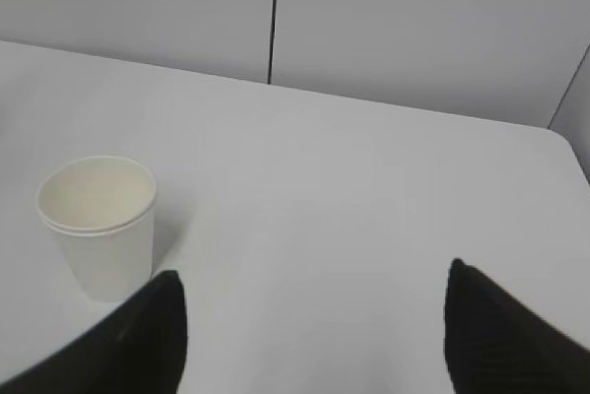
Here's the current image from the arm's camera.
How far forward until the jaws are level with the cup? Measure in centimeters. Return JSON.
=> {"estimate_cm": 22.5}
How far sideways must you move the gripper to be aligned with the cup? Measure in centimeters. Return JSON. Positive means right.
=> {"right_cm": -15.3}
